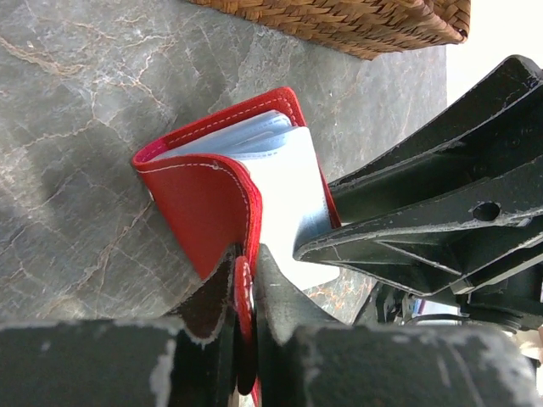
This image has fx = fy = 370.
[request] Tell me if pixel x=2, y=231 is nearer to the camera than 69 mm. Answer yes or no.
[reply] No
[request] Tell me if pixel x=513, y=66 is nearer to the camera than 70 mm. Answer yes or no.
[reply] No
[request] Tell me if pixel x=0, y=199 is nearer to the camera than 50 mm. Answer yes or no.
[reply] No
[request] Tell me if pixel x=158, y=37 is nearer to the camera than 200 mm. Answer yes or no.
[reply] Yes
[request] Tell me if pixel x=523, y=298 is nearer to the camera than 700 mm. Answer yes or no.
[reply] Yes
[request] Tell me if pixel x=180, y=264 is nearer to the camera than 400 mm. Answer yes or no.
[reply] Yes
